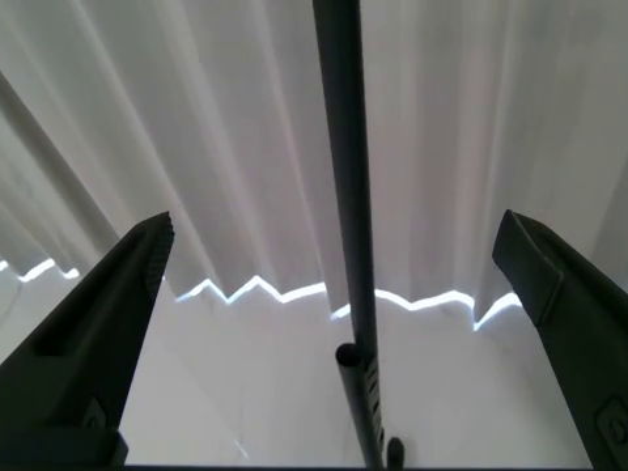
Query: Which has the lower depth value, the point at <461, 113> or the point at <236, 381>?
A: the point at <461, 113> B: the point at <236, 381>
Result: A: the point at <461, 113>
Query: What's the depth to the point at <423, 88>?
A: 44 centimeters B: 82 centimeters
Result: B: 82 centimeters
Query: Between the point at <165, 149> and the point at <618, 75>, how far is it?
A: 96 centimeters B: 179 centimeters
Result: A: 96 centimeters
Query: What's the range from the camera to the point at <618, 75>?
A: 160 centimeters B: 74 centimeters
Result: B: 74 centimeters
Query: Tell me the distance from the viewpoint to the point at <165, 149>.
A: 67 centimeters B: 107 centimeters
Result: B: 107 centimeters
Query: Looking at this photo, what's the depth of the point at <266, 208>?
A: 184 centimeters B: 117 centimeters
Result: B: 117 centimeters
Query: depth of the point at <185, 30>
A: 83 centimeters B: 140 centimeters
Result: A: 83 centimeters
